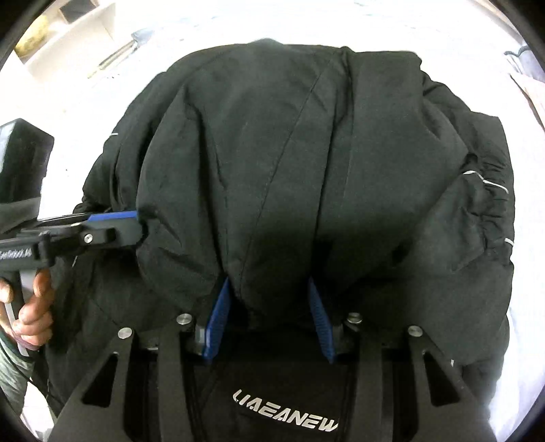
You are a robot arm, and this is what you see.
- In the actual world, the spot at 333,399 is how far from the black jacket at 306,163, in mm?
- 129 mm
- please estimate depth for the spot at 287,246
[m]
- 0.098 m
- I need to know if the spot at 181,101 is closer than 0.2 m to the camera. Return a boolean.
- true
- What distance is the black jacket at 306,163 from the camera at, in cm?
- 9.3 cm
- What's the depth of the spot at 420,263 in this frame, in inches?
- 4.1 in
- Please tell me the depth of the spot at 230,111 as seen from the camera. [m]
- 0.103 m
